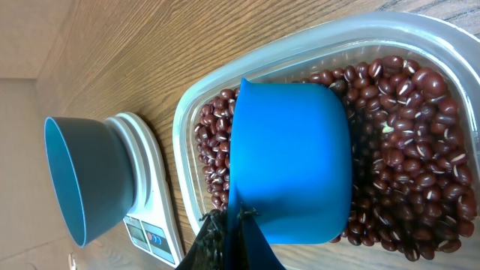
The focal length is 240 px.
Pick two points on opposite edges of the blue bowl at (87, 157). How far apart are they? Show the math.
Physical span ≈ 13.9 cm
Edges: (77, 118), (105, 231)
Apparent span = sqrt((105 - 77)^2 + (231 - 118)^2) = 116 px
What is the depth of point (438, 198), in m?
0.097
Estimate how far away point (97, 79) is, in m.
0.446
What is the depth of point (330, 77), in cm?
10.9
